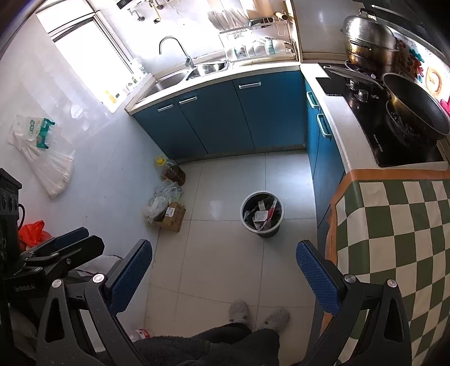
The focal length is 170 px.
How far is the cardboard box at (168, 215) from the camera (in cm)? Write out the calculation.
Real span ≈ 20.9 cm
Endpoints: (165, 228), (173, 202)
Apparent span = sqrt((173 - 165)^2 + (228 - 202)^2) = 27 px
Depth = focal length * real span / apparent span = 170 * 20.9 / 27 = 131.6 cm
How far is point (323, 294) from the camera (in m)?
0.072
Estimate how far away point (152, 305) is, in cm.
107.4
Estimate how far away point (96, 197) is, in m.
0.835
